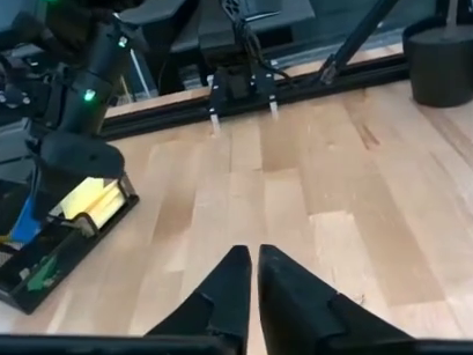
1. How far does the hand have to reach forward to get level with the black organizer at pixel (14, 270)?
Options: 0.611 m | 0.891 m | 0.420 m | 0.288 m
0.288 m
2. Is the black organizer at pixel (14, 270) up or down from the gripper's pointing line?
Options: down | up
down
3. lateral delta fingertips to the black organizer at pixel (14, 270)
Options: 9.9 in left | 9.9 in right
9.9 in left
